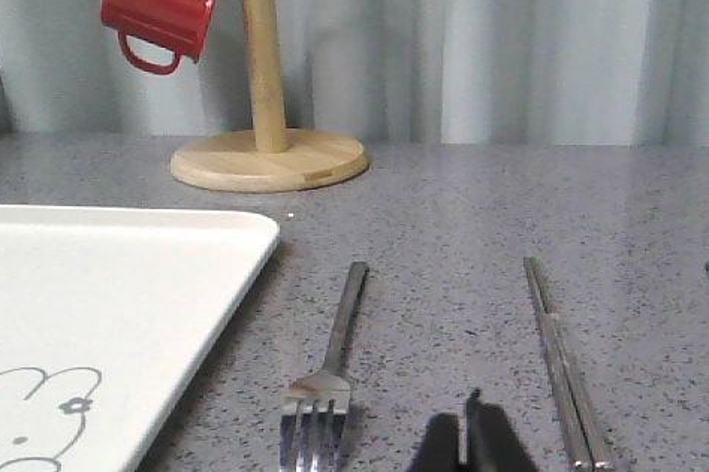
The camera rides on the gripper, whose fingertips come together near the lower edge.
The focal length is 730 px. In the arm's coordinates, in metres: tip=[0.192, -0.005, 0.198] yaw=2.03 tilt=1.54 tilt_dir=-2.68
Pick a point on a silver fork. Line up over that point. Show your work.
Silver fork: pixel (317, 396)
Spot straight below the gripper: below the picture
Error right in the picture ≈ -0.056 m
Error up in the picture ≈ 0.136 m
Picture right, in the arm's axes = (cos(yaw), sin(yaw)) = (cos(2.03), sin(2.03)) = (-0.443, 0.896)
Picture up, in the arm's axes = (-sin(yaw), cos(yaw)) = (-0.896, -0.443)
Move = error right × picture right + error up × picture up = -0.056 × (-0.443, 0.896) + 0.136 × (-0.896, -0.443) = (-0.097, -0.110) m
Goal = tip + move = (0.192, -0.005) + (-0.097, -0.110) = (0.095, -0.115) m
Distance to move = √((-0.097)² + (-0.110)²) = 0.147 m
Lined up before the move (within 0.02 m)? 0.147 ≥ 0.02, so no
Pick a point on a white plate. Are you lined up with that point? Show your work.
White plate: pixel (108, 302)
Spot straight below the gripper: below the picture
Error right in the picture ≈ -0.175 m
Error up in the picture ≈ 0.230 m
Picture right, in the arm's axes = (cos(yaw), sin(yaw)) = (cos(2.03), sin(2.03)) = (-0.443, 0.896)
Picture up, in the arm's axes = (-sin(yaw), cos(yaw)) = (-0.896, -0.443)
Move = error right × picture right + error up × picture up = -0.175 × (-0.443, 0.896) + 0.230 × (-0.896, -0.443) = (-0.129, -0.259) m
Goal = tip + move = (0.192, -0.005) + (-0.129, -0.259) = (0.063, -0.264) m
Distance to move = √((-0.129)² + (-0.259)²) = 0.289 m
Lined up (within 0.02 m)? 0.289 ≥ 0.02, so no
